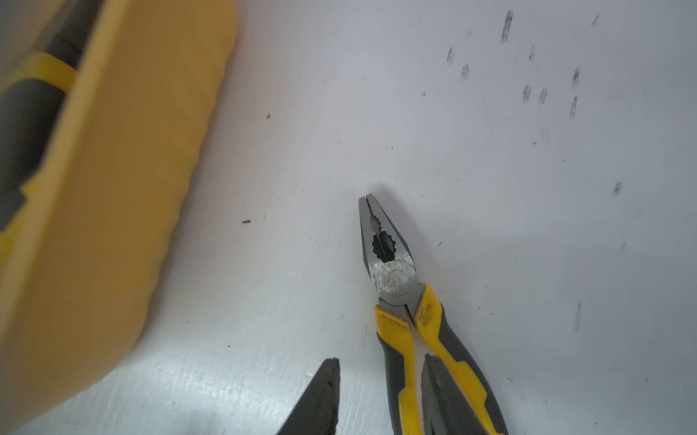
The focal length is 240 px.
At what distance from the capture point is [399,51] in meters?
0.16

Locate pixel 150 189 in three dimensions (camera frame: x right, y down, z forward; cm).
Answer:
(-9.0, -1.4, 10.5)

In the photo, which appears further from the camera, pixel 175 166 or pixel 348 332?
pixel 348 332

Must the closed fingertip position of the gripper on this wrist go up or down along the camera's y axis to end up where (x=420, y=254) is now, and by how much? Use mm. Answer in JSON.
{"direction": "up", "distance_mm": 34}

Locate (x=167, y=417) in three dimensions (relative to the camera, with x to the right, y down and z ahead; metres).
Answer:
(-0.105, 0.098, 0.133)

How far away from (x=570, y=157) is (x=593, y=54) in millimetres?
73

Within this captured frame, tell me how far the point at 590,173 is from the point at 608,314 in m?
0.08

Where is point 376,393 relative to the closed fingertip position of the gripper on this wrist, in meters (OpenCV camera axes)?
(0.005, 0.038, 0.043)

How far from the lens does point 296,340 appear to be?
14.0 cm

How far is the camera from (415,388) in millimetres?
118

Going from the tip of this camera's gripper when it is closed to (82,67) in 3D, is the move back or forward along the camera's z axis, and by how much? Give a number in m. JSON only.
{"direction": "back", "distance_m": 0.021}

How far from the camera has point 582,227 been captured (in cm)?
15.6

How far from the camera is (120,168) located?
8.8 centimetres

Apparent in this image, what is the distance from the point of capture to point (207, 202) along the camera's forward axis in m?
0.14

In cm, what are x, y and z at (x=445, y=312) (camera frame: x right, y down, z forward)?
(5.1, 4.9, 14.5)

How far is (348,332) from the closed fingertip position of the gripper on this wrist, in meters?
0.05

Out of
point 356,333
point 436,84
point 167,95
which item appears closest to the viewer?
point 167,95

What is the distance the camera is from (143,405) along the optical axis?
0.434ft

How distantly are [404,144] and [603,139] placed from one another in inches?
5.30

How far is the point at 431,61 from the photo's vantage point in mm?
163

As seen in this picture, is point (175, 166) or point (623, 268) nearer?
point (175, 166)

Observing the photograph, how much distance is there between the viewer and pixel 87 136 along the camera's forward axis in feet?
0.25

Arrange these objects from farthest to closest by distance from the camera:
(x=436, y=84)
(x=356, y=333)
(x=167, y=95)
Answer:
(x=436, y=84) → (x=356, y=333) → (x=167, y=95)

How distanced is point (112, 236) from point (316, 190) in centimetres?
9.2

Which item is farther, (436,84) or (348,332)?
(436,84)

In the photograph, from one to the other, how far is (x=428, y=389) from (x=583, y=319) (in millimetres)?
136

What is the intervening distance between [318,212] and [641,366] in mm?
216
